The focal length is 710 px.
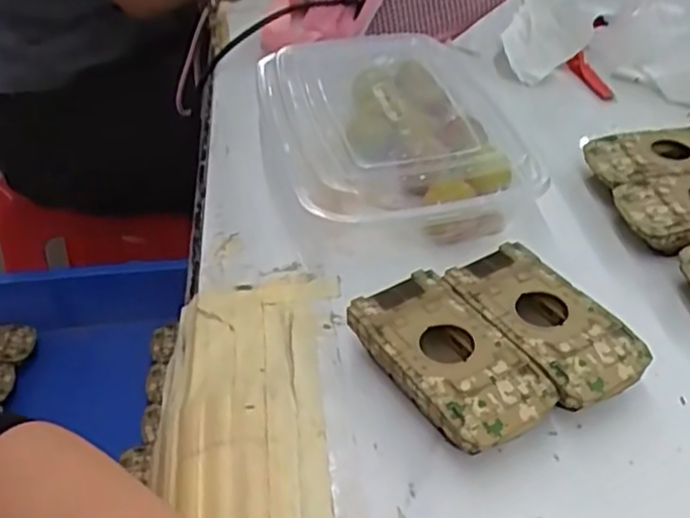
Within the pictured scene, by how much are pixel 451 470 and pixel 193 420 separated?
0.369 feet

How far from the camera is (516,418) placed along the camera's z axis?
289 mm

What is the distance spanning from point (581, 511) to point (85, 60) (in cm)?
73.8

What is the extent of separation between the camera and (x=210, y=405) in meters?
0.314

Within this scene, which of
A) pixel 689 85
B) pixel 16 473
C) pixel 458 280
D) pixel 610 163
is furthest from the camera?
pixel 689 85

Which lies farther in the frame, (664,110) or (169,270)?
(169,270)

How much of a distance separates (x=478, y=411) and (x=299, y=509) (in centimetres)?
8.2

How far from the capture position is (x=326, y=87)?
0.504 m

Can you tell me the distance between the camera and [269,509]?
0.276m

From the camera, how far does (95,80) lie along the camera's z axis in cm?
83.6

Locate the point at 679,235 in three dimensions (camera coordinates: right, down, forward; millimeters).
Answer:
(181, -13, 380)

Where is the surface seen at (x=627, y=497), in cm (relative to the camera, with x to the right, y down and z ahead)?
(11.6, 9.7, 28.3)

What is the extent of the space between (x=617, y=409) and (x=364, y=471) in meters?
0.119

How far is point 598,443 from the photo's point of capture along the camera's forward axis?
0.302 metres

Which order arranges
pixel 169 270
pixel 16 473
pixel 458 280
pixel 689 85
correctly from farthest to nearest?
pixel 169 270
pixel 689 85
pixel 458 280
pixel 16 473

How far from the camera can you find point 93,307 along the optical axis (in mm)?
764

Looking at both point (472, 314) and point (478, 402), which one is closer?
point (478, 402)

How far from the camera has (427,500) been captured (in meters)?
0.285

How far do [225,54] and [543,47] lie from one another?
25.5 cm

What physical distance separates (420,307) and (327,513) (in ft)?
0.345

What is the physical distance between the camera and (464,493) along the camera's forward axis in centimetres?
28.7

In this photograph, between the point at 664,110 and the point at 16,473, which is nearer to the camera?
the point at 16,473

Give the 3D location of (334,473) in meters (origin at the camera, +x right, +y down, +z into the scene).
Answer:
(-0.004, 0.089, 0.293)
